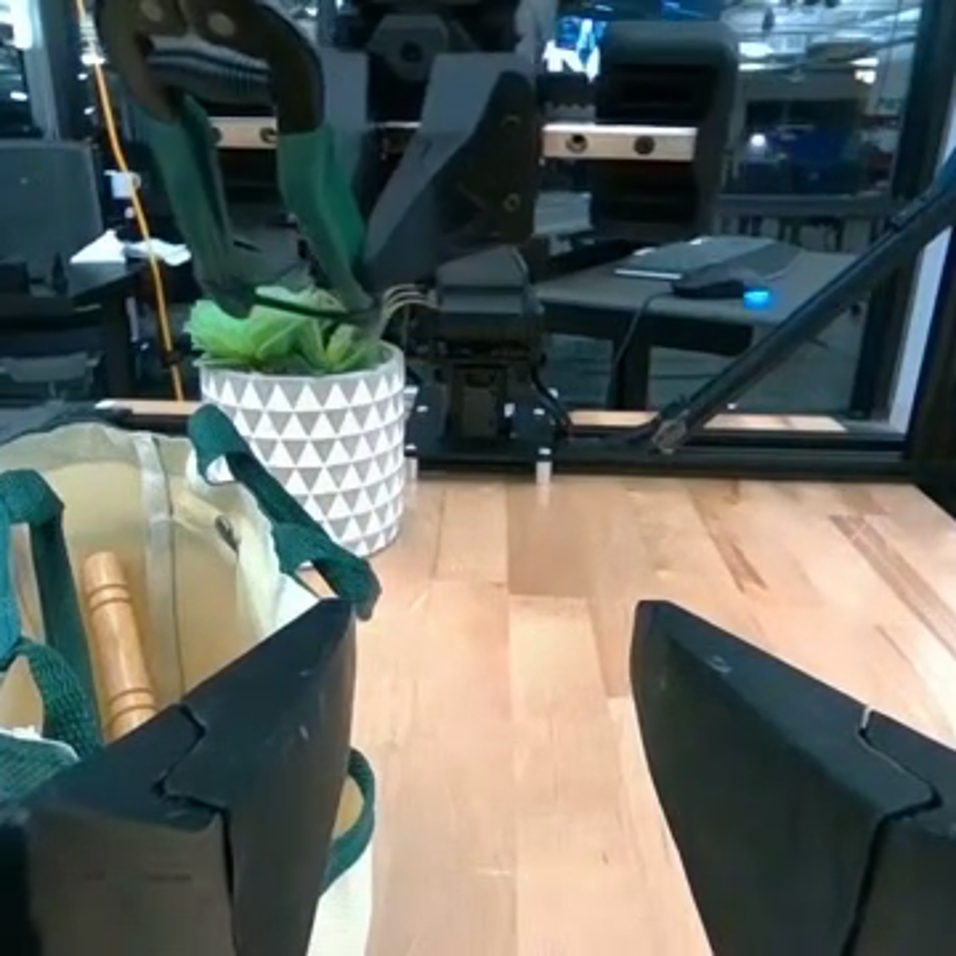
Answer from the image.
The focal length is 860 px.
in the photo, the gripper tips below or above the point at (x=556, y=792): above
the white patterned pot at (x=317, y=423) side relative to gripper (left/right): left
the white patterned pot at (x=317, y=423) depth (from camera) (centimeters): 52.0
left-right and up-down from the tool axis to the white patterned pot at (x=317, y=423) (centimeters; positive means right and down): [-6.9, 8.6]
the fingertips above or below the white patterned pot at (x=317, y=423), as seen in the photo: below
